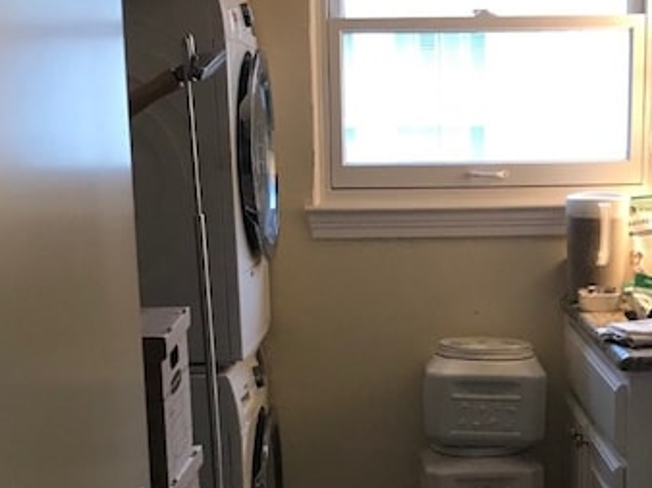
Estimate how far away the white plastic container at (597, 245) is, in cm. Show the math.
Endpoints: (597, 193), (599, 292)
Real size ~ 25.6 cm
Size in the image = sqrt((599 - 597)**2 + (292 - 193)**2) = 99 px
Focal length ~ 1300 px
Distance = focal length * real size / size in the image = 1300 * 25.6 / 99 = 336.2 cm
